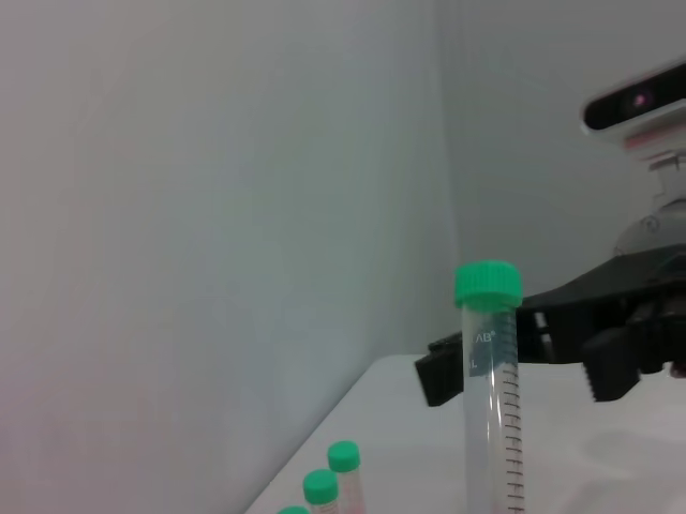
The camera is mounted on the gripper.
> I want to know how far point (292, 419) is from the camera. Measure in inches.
22.6
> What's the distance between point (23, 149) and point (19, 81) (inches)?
1.4
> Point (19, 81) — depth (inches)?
13.6
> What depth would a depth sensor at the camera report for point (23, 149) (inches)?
13.6
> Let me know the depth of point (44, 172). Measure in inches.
14.1
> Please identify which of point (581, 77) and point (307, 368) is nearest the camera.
point (307, 368)
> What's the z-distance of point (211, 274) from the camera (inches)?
18.9
